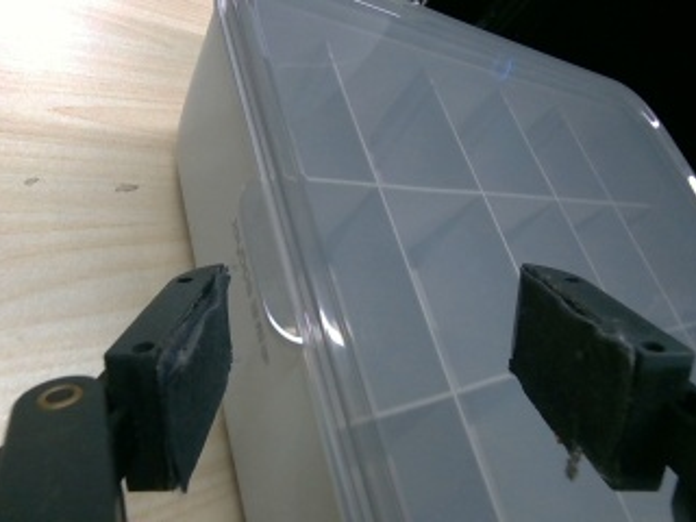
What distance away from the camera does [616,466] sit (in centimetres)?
6.7

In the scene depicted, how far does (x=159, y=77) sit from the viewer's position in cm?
22.7

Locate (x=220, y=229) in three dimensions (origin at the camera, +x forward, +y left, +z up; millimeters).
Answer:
(161, 44, 11)

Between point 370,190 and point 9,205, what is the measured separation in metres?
0.131

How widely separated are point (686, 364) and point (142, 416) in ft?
0.248

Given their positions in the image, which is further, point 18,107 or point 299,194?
point 18,107

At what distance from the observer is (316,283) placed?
0.111 meters

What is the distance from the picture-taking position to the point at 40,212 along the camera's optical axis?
0.553 ft

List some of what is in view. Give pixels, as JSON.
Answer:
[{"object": "box", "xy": [440, 218]}]

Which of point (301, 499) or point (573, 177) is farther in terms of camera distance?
point (573, 177)

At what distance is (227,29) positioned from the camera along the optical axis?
139mm

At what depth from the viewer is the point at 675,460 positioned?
64 mm

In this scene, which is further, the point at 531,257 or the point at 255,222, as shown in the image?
the point at 531,257

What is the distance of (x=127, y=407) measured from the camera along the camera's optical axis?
6.7cm

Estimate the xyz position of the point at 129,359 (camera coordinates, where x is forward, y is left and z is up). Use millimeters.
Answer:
(66, 31, -14)

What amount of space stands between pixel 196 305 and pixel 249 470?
8.4cm

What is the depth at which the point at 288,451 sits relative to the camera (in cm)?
12.2

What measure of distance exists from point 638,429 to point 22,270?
0.581 feet
